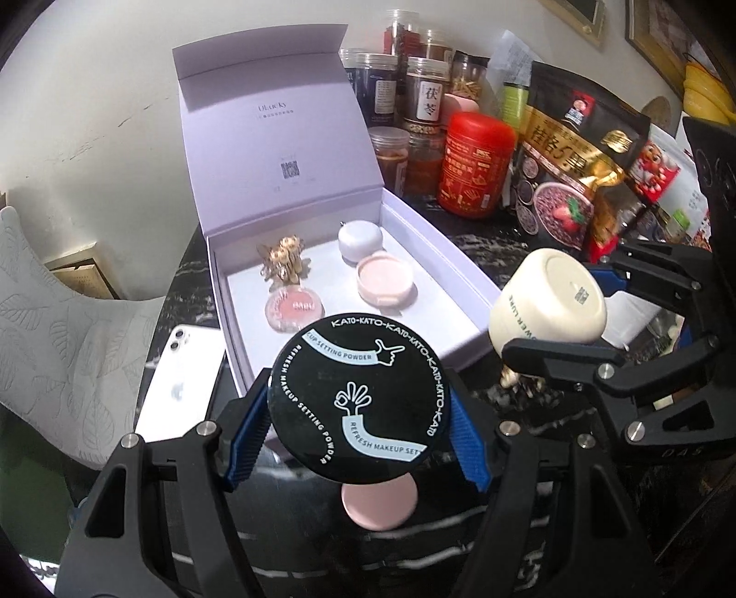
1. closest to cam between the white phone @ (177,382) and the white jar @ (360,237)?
The white phone, it seems.
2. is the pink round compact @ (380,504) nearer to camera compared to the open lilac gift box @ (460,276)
yes
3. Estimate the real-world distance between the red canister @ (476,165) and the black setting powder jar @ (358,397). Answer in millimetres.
358 millimetres or so.
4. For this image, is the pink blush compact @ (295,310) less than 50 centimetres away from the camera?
yes
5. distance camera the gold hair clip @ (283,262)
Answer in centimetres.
Looks like 27.2 centimetres.
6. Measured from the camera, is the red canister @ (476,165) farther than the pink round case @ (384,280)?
yes
